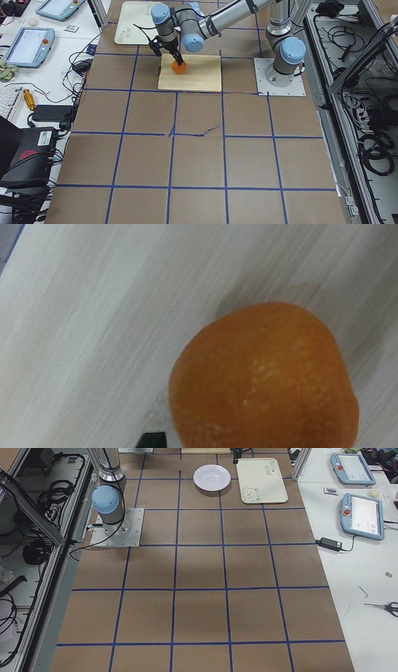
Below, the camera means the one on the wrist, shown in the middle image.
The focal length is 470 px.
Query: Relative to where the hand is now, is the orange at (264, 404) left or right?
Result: Should be left.
